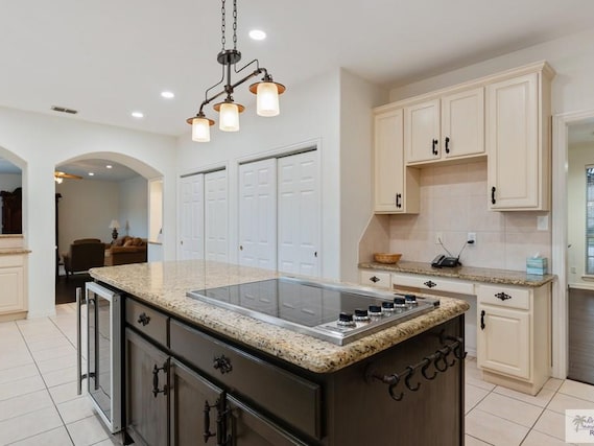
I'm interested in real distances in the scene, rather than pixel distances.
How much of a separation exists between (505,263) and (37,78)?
487cm

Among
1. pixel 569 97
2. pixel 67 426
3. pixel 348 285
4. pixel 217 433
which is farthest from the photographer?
pixel 569 97

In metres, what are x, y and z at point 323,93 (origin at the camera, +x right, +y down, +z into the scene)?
(0.26, -1.29, 3.60)

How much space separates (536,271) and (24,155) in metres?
5.84

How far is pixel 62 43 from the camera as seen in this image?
3036 millimetres

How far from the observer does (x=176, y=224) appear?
241 inches

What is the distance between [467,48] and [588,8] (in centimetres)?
82

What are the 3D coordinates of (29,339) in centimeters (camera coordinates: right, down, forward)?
(-288, 126, 400)

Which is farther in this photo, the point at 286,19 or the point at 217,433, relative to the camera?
the point at 286,19

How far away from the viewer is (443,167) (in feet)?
11.6

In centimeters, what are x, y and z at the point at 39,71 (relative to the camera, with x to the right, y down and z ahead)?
(-249, -147, 359)

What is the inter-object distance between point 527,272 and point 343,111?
2.13m

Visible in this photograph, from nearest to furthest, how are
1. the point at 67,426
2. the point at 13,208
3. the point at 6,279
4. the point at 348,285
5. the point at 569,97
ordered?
the point at 348,285 → the point at 67,426 → the point at 569,97 → the point at 6,279 → the point at 13,208

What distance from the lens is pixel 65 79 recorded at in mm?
3784

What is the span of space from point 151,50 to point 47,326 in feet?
11.6

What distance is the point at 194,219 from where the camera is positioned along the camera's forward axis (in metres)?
5.66

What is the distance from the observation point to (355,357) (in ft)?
3.13

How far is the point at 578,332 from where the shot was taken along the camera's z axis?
3.92 m

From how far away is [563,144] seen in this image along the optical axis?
2799mm

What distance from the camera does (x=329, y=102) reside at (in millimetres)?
3532

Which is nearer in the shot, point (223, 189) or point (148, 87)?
point (148, 87)

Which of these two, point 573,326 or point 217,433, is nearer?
point 217,433

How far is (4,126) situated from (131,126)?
58.0 inches
